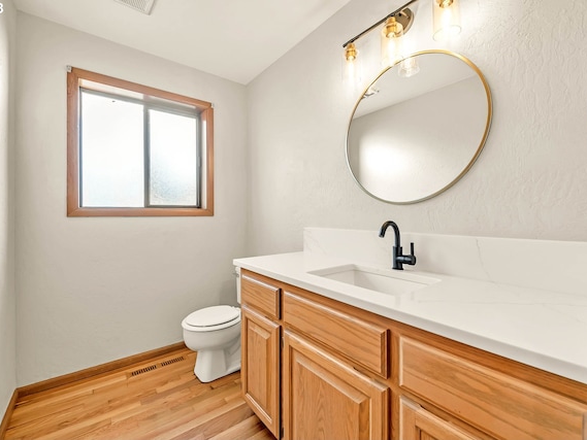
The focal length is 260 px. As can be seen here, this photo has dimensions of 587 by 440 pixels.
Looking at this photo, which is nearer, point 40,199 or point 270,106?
point 40,199

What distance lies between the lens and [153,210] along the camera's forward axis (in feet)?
7.00

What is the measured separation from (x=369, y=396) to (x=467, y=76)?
1.30m

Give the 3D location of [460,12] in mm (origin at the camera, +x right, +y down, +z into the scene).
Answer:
(726, -905, 1173)

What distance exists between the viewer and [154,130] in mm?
2287

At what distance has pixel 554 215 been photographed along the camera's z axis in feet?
3.13

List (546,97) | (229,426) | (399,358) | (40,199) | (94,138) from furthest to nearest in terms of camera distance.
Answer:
(94,138) → (40,199) → (229,426) → (546,97) → (399,358)

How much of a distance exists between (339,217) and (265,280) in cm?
67

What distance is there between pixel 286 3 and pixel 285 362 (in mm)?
2006

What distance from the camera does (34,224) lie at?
1683 mm

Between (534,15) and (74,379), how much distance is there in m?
3.17

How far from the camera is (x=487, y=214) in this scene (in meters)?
1.11

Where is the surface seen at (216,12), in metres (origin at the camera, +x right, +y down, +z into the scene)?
(-0.50, -1.33, 1.68)

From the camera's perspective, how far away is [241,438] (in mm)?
1351

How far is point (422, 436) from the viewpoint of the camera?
71 centimetres

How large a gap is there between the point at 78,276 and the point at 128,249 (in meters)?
0.35

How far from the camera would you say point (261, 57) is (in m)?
2.16

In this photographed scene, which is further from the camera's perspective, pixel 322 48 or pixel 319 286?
pixel 322 48

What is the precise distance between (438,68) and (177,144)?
2.10m

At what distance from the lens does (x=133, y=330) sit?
2.05 meters

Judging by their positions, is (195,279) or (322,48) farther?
(195,279)

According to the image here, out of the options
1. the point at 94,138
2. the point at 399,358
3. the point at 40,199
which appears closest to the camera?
the point at 399,358

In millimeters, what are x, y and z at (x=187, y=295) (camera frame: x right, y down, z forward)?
(-937, 661, 2289)
